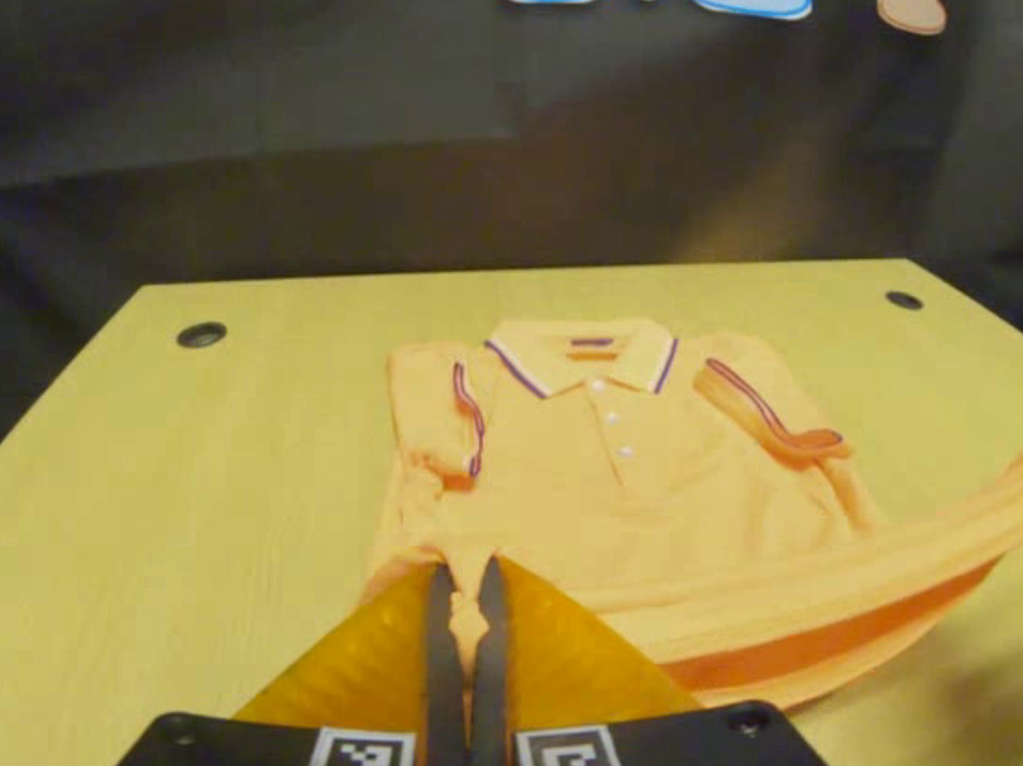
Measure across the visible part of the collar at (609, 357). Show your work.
Physical size ~ 16.2 cm
Edge pixels: (504, 359), (674, 356)
Size in pixels = sqrt((674 - 504)**2 + (359 - 356)**2) = 170 px
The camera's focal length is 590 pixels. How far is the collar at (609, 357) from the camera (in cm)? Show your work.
Distance = focal length * physical size / size in pixels = 590 * 16.2 / 170 = 56.2 cm
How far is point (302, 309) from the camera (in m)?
0.661
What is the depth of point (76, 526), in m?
0.335
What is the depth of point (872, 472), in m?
0.372
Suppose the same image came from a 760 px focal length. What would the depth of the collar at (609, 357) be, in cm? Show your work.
Distance = focal length * physical size / size in pixels = 760 * 16.2 / 170 = 72.4 cm
